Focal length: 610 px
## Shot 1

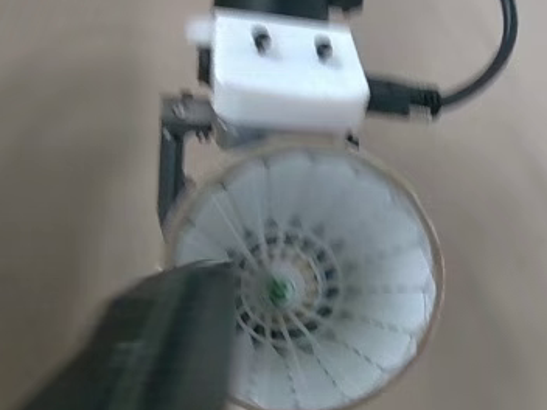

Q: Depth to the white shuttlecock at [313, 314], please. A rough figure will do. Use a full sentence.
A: From the lens, the white shuttlecock at [313, 314] is about 0.16m away.
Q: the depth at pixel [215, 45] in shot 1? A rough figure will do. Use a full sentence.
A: Pixel [215, 45] in shot 1 has a depth from the camera of 0.19m.
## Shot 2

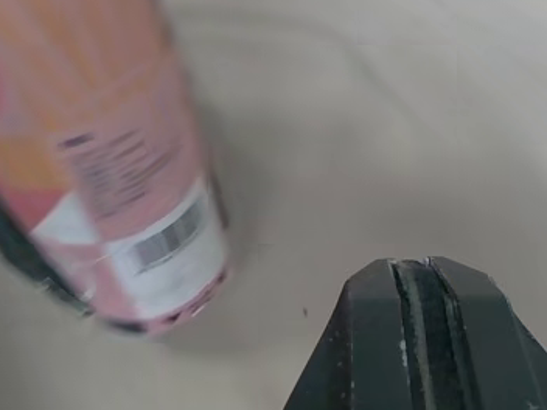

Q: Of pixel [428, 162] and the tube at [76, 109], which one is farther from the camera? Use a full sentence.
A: Measured from the camera, the farther of the tube at [76, 109] and pixel [428, 162] is pixel [428, 162].
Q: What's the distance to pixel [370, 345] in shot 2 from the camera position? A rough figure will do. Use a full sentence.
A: Pixel [370, 345] in shot 2 lies at roughly 0.07m from the camera.
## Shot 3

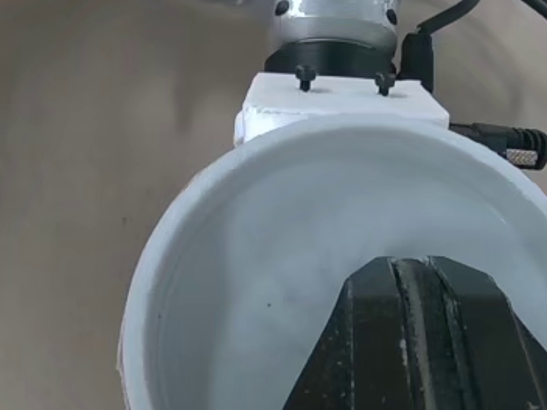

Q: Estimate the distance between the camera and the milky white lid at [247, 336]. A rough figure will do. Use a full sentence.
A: Measured from the camera, the milky white lid at [247, 336] is 0.09m away.
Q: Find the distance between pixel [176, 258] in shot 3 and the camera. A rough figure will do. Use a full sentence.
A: Seen from the camera, pixel [176, 258] in shot 3 lies at a depth of 0.09m.
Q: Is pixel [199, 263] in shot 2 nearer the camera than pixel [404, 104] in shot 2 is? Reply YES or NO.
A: YES.
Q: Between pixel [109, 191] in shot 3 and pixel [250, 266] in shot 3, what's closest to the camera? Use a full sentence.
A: Between pixel [250, 266] in shot 3 and pixel [109, 191] in shot 3, the nearer to the camera turns out to be pixel [250, 266] in shot 3.
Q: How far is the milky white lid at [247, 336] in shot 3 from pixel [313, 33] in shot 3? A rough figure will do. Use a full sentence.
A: The direct distance between the milky white lid at [247, 336] in shot 3 and pixel [313, 33] in shot 3 works out to 0.13m.
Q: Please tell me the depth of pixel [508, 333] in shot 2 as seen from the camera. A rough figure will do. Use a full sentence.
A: The depth of pixel [508, 333] in shot 2 is 0.07m.
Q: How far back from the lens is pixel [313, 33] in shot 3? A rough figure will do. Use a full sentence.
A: Pixel [313, 33] in shot 3 sits 0.19m from the camera.
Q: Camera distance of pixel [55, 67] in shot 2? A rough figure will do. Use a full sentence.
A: The estimated depth of pixel [55, 67] in shot 2 from the camera is 0.15m.
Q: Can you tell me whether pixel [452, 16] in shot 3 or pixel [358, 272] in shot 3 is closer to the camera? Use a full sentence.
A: Between pixel [452, 16] in shot 3 and pixel [358, 272] in shot 3, the one that comes first in depth is pixel [358, 272] in shot 3.
